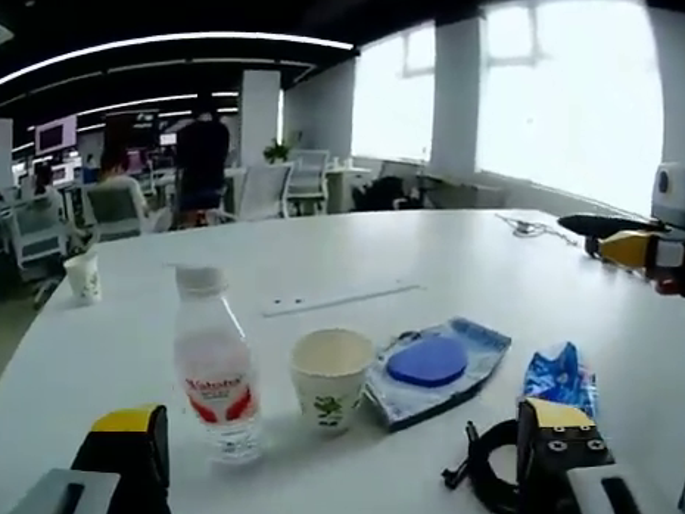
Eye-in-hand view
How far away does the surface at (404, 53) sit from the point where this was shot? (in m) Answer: 3.33 meters or so.
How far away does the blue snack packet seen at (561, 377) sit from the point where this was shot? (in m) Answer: 0.29 meters or so.
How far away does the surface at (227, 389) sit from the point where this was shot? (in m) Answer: 0.18 meters or so.
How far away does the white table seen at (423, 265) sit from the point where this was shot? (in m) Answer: 0.68 meters or so.
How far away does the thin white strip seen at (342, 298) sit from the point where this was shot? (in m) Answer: 0.52 meters or so.
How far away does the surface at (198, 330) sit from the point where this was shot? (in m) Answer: 0.17 meters or so.
